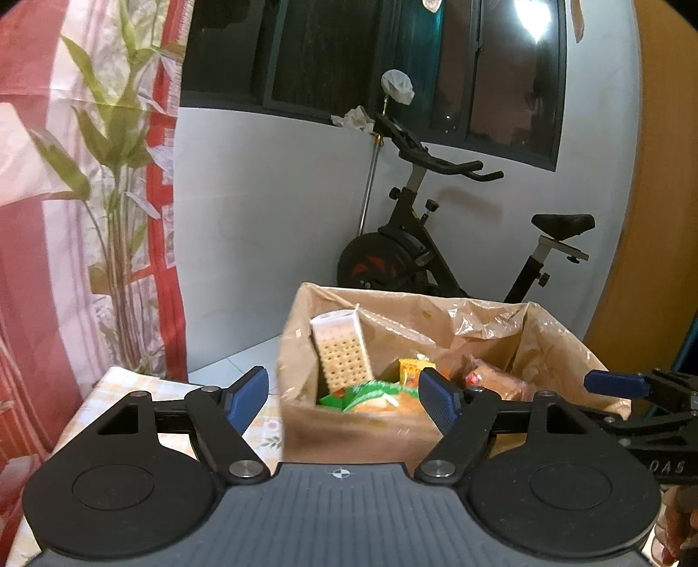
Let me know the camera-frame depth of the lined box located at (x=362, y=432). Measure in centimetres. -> 16.3 centimetres, roughly.
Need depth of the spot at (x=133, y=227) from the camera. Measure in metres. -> About 0.504 metres.
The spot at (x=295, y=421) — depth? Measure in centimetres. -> The camera is 16.3 centimetres from the spot at (x=295, y=421).
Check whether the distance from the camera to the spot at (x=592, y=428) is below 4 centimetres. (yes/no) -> no
